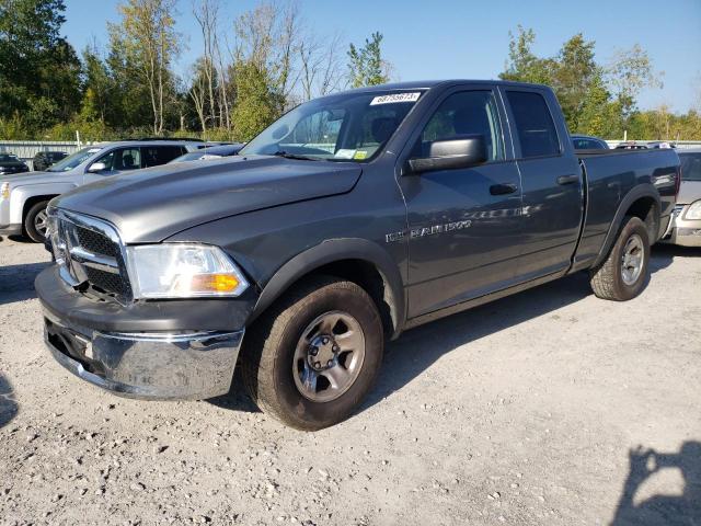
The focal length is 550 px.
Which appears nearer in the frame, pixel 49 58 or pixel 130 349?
pixel 130 349

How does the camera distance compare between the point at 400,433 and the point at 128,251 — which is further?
the point at 400,433

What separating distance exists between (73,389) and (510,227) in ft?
10.1

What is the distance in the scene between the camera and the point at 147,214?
8.32 ft

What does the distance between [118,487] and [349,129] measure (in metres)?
2.45

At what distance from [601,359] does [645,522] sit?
1.86 metres

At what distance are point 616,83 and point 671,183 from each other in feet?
130

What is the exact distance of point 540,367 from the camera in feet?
12.8

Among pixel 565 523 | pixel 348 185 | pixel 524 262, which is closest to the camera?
pixel 565 523

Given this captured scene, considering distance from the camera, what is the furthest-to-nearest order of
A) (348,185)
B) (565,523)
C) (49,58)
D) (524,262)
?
(49,58)
(524,262)
(348,185)
(565,523)

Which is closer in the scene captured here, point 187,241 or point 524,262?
point 187,241

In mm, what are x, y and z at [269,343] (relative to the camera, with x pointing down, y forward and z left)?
(395, 2721, 395)

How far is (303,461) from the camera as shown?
2.79 metres

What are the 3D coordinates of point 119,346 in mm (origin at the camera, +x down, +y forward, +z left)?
(376, 2484, 1034)

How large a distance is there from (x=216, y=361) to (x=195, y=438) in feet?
2.39

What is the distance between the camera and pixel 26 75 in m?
39.2

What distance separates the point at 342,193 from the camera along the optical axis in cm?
297

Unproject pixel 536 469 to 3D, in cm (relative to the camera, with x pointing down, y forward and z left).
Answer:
(101, 272, -91)

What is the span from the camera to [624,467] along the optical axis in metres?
2.72

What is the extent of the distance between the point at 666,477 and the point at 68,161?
10.0 metres

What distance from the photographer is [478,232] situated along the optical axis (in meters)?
3.61

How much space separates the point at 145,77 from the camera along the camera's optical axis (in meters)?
41.4

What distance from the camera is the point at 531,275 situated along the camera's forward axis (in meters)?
4.27
